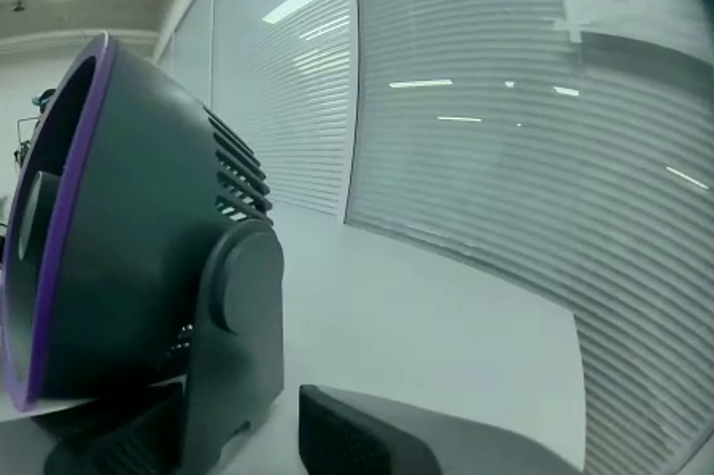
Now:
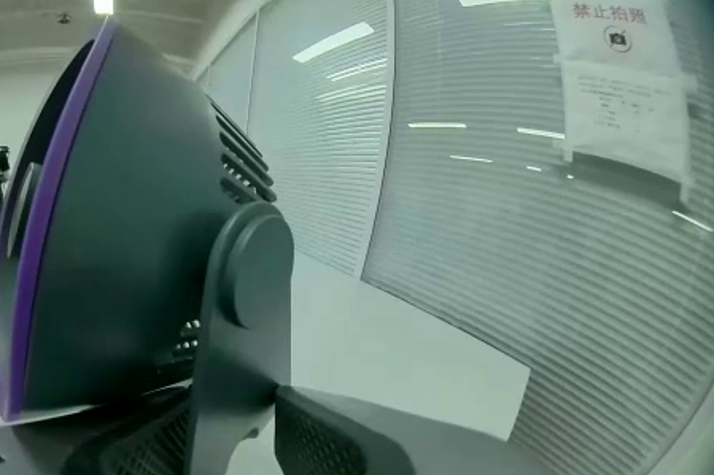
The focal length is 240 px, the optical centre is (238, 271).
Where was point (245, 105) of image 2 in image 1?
[208, 68]
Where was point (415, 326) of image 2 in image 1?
[420, 266]
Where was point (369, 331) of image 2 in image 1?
[356, 272]
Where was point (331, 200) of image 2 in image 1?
[303, 142]
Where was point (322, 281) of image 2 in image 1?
[295, 229]
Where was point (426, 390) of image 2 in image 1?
[456, 347]
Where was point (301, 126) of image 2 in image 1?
[264, 70]
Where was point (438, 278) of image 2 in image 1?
[440, 209]
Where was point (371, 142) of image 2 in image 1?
[340, 65]
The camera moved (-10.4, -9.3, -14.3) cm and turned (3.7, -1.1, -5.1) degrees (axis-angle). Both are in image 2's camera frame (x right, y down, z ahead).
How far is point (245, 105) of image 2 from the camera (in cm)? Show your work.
In image 1: (208, 68)
Lens distortion: too large to triangulate
Estimated depth ≈ 155.4 cm
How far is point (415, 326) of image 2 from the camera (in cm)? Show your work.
In image 1: (420, 266)
Lens distortion: too large to triangulate
Estimated depth ≈ 51.8 cm
